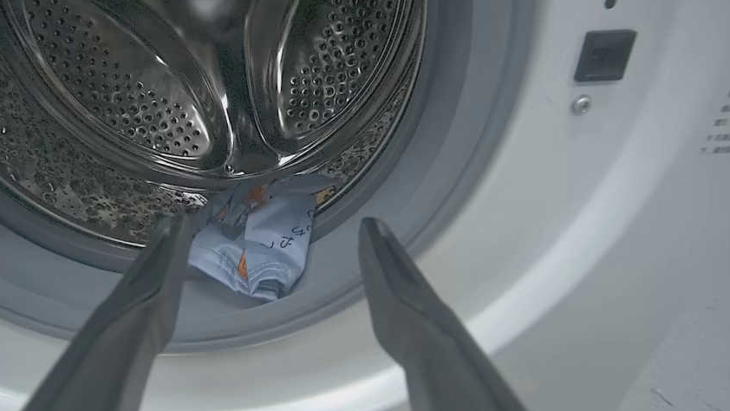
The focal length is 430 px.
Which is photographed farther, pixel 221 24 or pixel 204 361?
pixel 221 24

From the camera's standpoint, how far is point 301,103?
53.3cm

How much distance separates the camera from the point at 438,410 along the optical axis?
0.069 metres

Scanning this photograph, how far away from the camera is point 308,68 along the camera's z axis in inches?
20.07

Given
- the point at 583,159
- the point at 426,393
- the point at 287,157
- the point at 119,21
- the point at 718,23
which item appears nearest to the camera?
the point at 426,393

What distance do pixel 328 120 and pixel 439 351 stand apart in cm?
50.2

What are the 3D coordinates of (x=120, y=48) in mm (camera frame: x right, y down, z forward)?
(-297, -191, 460)

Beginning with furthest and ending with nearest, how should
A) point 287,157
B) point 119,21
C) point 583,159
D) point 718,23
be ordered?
point 287,157, point 119,21, point 583,159, point 718,23

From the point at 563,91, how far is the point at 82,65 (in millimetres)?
518

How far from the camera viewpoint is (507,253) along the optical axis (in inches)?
10.02

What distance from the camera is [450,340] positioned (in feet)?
0.238

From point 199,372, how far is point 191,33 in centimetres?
38.4

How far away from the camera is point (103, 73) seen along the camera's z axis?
18.47 inches

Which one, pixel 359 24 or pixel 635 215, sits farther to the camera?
pixel 359 24

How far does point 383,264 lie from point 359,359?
0.703ft

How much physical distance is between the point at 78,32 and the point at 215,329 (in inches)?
16.82

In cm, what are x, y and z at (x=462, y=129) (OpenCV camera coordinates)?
(4.4, -3.4, 20.1)

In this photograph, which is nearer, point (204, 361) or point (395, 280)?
point (395, 280)

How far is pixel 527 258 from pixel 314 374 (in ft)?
0.501

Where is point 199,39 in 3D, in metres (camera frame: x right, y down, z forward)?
(-0.195, -0.198, 0.467)

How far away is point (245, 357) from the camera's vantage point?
0.267 metres

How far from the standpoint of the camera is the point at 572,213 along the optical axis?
242mm

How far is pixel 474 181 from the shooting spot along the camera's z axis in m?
0.222
